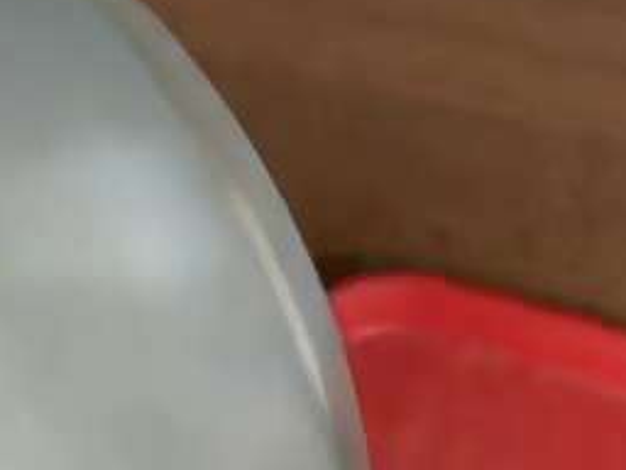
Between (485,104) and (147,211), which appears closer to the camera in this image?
(147,211)

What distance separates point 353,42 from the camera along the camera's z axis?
13.76 inches

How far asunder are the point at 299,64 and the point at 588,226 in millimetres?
139

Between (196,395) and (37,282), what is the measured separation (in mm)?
28

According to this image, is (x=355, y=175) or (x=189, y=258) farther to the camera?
(x=355, y=175)

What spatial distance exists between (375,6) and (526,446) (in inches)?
8.00

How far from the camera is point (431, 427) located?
0.887ft

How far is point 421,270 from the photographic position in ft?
0.98

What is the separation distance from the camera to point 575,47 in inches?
13.58

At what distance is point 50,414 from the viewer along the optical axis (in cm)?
12.0

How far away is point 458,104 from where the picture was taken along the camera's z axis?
33.4 cm

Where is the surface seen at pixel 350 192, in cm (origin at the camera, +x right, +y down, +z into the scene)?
(1.6, -1.7, 31.7)

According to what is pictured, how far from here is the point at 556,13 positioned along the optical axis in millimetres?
354

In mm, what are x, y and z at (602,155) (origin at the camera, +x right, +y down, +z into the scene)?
(120, -33, 320)

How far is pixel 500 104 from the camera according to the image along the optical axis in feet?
1.09

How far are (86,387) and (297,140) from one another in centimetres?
22.3

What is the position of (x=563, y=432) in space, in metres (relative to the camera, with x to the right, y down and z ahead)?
(0.087, 0.068, 0.268)

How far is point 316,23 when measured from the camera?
355 millimetres

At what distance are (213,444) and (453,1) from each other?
0.29 m

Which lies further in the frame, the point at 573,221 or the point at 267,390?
the point at 573,221
